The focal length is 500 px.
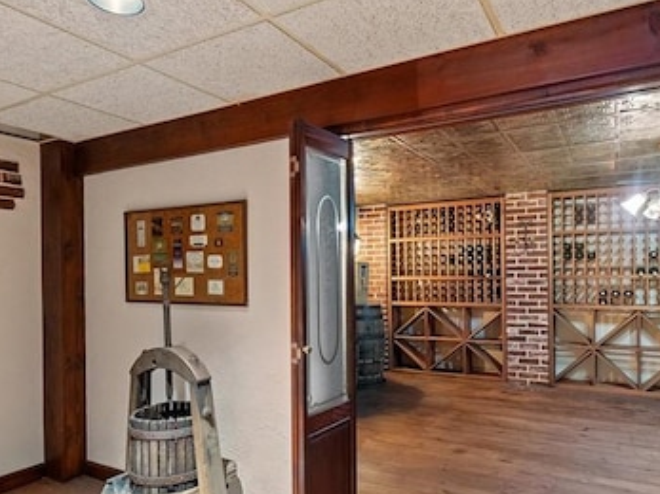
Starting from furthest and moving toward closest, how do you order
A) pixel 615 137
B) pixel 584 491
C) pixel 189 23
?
pixel 615 137
pixel 584 491
pixel 189 23

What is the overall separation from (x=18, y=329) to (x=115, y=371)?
0.70 m

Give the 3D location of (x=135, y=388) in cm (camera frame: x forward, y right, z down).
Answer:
(281, -108, 80)

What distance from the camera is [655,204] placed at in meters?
4.31

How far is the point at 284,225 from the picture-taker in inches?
111

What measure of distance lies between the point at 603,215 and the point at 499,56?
4.57 metres

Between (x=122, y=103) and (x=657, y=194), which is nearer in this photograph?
(x=122, y=103)

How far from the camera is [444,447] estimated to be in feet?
13.2

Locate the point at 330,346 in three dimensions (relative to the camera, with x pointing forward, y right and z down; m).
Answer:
(2.51, 0.01, 0.51)

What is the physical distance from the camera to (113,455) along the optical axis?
3452mm

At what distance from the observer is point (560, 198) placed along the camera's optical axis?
609cm

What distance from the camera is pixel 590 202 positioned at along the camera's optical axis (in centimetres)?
594

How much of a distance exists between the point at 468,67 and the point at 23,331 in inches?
130

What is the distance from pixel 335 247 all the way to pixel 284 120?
724 millimetres

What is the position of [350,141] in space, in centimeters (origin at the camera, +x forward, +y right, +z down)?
(266, 12, -55)

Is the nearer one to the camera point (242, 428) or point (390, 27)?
point (390, 27)

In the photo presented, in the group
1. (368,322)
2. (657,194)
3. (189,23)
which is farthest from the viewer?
(368,322)

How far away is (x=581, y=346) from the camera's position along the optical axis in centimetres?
601

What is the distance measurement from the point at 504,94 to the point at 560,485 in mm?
2612

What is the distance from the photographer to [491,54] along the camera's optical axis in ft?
6.84

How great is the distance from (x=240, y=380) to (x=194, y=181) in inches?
49.6

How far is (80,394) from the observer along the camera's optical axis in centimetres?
359

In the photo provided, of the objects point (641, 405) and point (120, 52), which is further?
point (641, 405)
